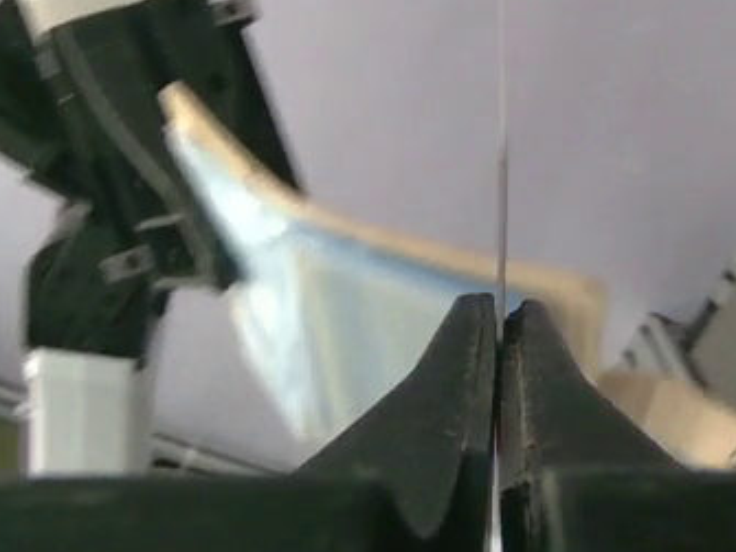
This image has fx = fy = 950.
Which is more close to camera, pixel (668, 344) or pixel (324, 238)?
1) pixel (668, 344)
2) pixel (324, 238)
2)

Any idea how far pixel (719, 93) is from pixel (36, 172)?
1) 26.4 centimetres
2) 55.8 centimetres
2)

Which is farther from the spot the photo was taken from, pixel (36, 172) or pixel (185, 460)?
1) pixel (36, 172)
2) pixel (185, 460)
2)

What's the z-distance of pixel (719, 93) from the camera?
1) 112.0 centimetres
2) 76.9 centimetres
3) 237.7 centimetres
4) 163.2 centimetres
2)

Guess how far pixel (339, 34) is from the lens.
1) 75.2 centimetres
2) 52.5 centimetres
1)

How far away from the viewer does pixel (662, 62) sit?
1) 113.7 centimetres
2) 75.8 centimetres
2)

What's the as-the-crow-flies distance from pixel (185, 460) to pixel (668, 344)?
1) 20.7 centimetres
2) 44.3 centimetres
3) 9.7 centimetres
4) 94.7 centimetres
2)

